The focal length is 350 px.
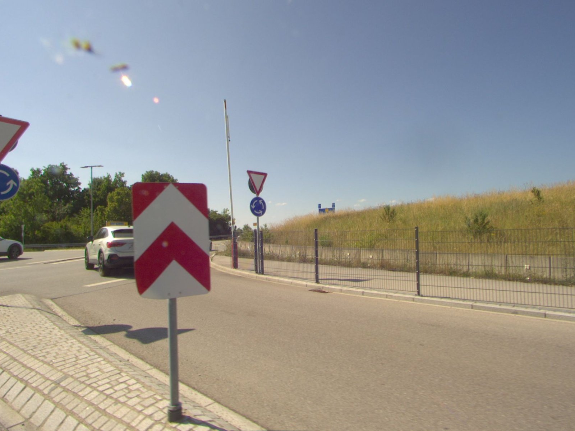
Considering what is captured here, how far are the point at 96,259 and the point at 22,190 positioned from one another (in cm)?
584

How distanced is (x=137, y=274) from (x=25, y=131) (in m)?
5.96

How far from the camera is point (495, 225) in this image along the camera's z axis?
596 inches

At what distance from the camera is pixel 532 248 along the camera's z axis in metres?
13.5

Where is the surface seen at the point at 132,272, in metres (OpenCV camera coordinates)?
(-5.25, 1.85, 11.74)

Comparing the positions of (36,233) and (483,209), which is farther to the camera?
(36,233)

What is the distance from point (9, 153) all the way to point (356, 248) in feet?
37.3

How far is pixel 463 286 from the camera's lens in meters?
8.97

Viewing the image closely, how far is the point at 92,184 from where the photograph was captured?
62.5 m

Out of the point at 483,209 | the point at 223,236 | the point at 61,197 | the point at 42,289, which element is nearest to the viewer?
the point at 223,236

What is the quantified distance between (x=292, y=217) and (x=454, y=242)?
13.7 m

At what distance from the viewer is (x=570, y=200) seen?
693 inches

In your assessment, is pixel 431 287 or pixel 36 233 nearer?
pixel 431 287

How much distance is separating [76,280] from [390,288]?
335 inches

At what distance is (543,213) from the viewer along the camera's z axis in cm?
1580

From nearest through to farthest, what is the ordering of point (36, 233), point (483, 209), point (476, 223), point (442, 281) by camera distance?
point (442, 281) → point (476, 223) → point (483, 209) → point (36, 233)

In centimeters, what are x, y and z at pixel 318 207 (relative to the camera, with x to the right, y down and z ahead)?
(651, -160, 7412)

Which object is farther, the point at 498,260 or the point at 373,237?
the point at 373,237

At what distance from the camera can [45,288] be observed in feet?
27.5

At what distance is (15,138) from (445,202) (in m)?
22.0

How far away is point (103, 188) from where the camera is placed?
5971 cm

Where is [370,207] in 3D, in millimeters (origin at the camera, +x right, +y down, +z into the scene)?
(5919, -579, 25495)

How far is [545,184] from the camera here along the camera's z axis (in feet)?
62.1
